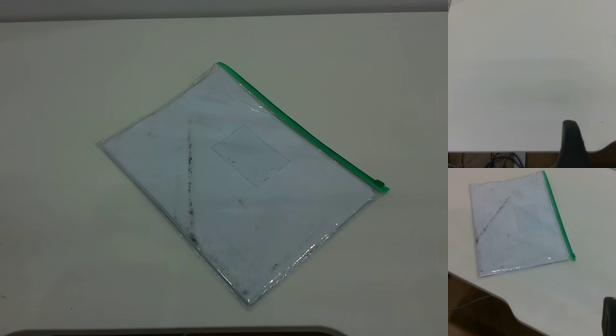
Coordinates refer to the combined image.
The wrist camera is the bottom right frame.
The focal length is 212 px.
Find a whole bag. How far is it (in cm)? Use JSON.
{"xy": [517, 224], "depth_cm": 56.3}
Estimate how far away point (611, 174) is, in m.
0.70
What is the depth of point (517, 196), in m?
0.61
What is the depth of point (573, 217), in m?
0.59
